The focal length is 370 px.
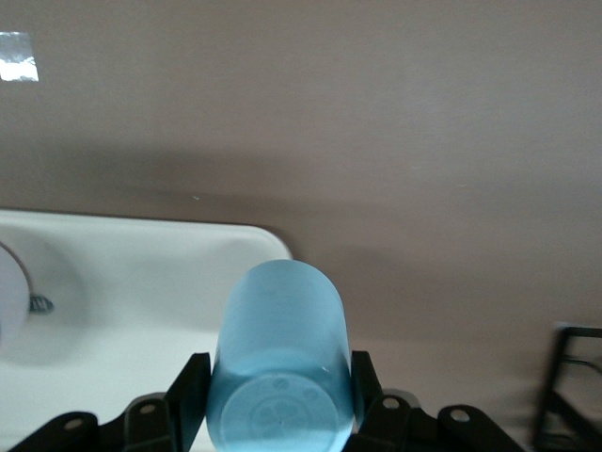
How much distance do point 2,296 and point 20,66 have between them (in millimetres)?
155

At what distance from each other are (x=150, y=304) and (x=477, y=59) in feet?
1.000

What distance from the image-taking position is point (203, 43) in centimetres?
24.4

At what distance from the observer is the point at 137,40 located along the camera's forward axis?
0.242m

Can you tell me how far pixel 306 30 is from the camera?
9.62 inches

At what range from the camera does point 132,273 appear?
0.282 meters

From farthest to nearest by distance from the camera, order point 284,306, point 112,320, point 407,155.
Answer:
point 112,320 > point 407,155 > point 284,306

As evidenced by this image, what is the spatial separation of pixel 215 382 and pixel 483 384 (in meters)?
0.280

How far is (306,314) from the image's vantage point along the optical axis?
0.160 metres

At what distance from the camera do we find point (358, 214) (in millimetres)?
278

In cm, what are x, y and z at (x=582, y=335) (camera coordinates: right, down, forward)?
(23.9, 9.1, 31.0)

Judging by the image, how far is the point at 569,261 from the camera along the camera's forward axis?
29.5cm

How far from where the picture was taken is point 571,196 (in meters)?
0.281

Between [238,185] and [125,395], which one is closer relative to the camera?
[238,185]

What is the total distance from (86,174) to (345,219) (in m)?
0.193

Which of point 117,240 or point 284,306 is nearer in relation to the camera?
point 284,306

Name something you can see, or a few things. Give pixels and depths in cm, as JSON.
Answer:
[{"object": "rack", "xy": [569, 391], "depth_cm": 32.3}]

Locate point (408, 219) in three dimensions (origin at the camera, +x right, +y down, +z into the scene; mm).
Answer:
(81, -8, 281)
